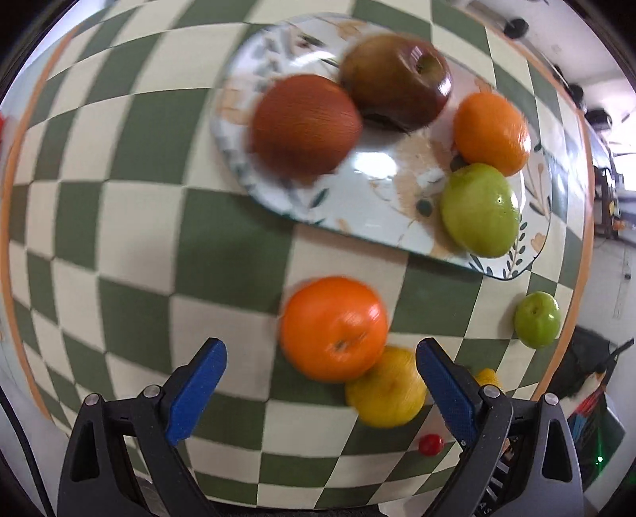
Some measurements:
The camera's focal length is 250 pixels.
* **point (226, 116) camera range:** 107 mm
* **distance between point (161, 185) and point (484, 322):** 277 mm
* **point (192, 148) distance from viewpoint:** 129 mm
